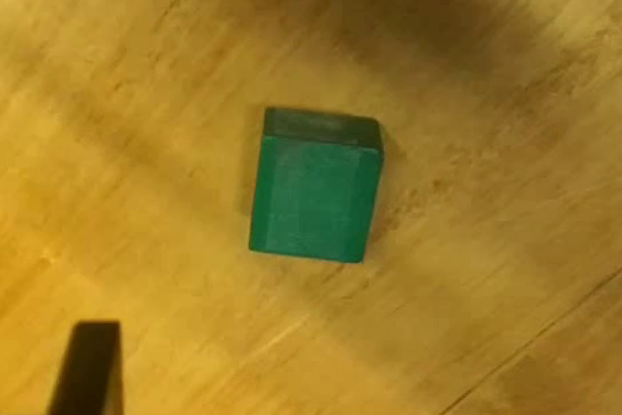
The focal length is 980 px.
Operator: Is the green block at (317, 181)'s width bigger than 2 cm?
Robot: Yes
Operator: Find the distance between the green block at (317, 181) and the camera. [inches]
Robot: 12.0
